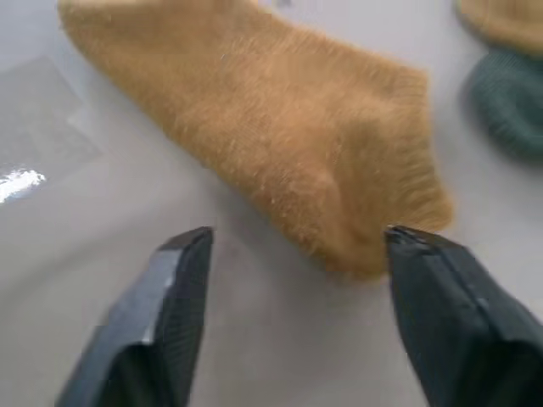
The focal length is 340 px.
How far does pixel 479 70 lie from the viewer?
0.14 metres

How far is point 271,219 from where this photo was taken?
109 millimetres

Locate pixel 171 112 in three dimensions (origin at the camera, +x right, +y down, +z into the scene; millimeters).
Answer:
(-35, -34, 123)

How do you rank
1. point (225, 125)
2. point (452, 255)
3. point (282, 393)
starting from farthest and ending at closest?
1. point (225, 125)
2. point (282, 393)
3. point (452, 255)

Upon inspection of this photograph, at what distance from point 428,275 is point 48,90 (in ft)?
0.51

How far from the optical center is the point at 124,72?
5.04 inches

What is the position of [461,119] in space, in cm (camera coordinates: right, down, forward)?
(8.4, -3.6, 14.4)

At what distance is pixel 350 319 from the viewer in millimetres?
101

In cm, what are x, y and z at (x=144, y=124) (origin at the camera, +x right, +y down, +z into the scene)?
(-4.9, -3.1, 13.2)

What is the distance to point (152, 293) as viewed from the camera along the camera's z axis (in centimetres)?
6.5

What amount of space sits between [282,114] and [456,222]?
0.247 feet

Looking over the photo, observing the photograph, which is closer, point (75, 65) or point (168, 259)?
point (168, 259)

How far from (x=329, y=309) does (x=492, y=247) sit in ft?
0.21

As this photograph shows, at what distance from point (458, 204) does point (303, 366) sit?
8.2 centimetres

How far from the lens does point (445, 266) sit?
0.227 feet

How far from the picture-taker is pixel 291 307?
0.10m

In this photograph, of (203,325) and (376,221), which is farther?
(376,221)

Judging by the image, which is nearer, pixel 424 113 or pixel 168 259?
pixel 168 259

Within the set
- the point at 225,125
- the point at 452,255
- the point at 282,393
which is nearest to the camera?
the point at 452,255

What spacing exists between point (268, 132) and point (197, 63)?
0.145 feet

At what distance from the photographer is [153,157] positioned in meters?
0.12

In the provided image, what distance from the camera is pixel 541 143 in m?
0.12

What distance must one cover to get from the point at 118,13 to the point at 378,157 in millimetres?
114
